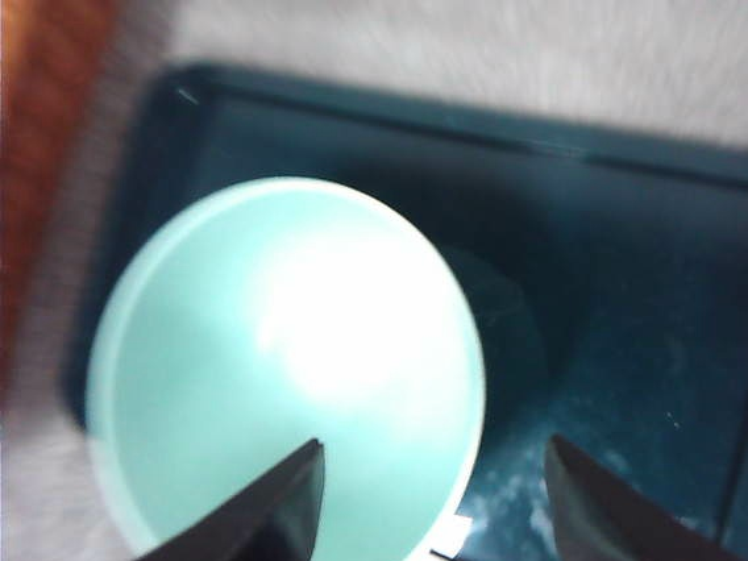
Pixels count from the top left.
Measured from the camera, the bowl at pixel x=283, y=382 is 9 inches away.
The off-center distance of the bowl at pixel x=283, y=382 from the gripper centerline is 2 inches left.
